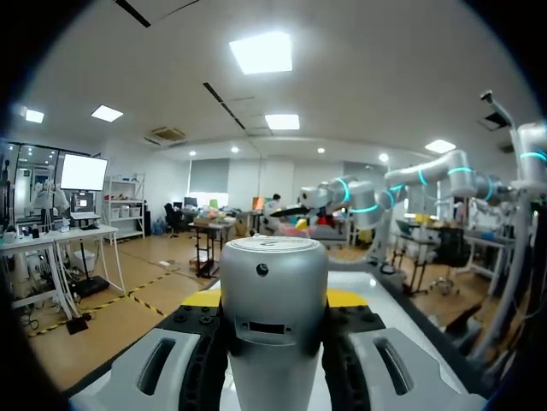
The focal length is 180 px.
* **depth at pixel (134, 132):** 294.6 centimetres
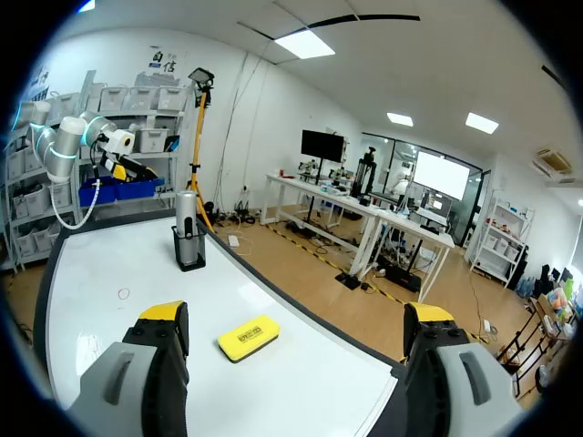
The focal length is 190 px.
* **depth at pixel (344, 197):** 205.9 centimetres
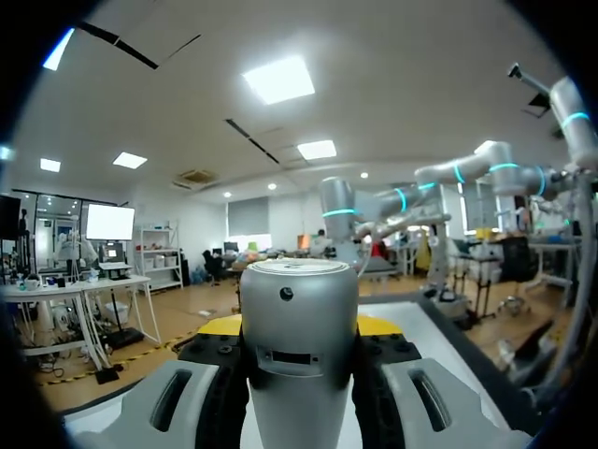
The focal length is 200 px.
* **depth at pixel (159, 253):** 394.6 centimetres
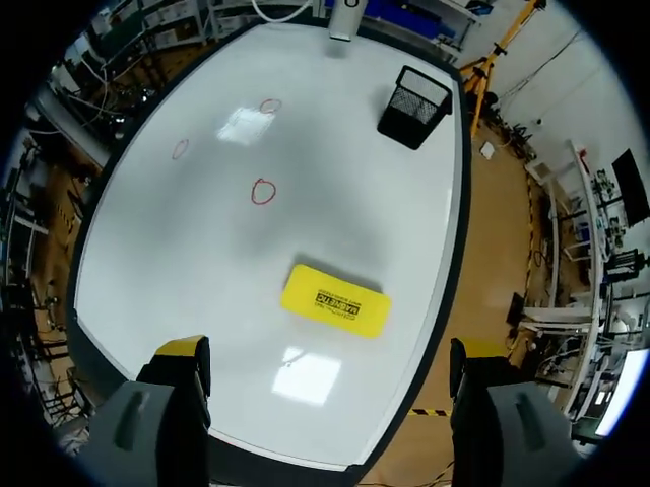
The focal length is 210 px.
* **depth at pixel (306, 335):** 22.6 centimetres
